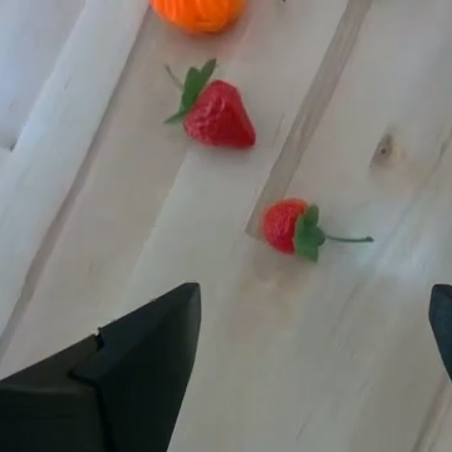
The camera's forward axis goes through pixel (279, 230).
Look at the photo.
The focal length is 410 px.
(1) What translation vector, in centimeters, points from the camera to the red berry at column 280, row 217? Axes: x right, y up, z backward.
Solution: 0.0, 0.6, -19.2
